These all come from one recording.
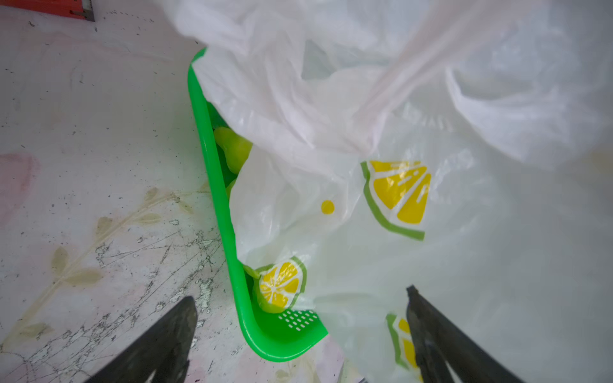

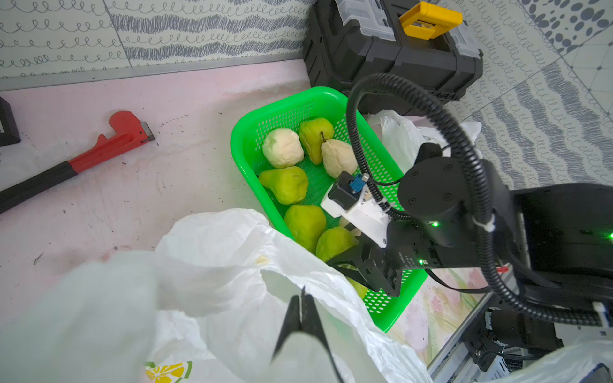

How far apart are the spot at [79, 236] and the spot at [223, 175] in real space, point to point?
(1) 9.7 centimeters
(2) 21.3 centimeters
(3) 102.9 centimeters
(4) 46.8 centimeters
2
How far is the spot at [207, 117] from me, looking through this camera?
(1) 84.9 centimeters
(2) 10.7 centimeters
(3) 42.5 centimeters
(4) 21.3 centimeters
3
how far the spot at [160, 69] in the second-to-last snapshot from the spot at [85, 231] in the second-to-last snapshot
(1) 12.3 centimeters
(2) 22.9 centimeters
2
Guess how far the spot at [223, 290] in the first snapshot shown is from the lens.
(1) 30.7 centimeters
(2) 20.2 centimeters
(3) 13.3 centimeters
1
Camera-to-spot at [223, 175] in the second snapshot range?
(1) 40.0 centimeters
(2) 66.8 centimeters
1
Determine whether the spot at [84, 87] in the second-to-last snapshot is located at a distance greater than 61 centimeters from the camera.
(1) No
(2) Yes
1
